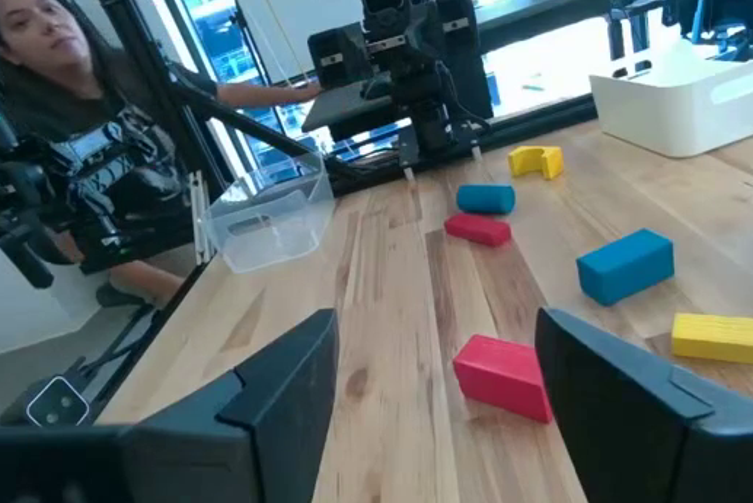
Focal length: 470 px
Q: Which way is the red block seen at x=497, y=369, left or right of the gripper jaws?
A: right
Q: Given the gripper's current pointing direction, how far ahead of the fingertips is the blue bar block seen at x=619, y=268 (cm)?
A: 20.9 cm
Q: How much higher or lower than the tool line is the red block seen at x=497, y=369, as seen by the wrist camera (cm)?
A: down: 11.1 cm
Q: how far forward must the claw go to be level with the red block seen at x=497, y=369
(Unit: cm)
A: 14.1 cm
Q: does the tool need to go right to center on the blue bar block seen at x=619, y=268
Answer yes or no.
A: yes
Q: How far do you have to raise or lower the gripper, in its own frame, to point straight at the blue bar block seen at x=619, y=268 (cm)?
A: down: 7.5 cm
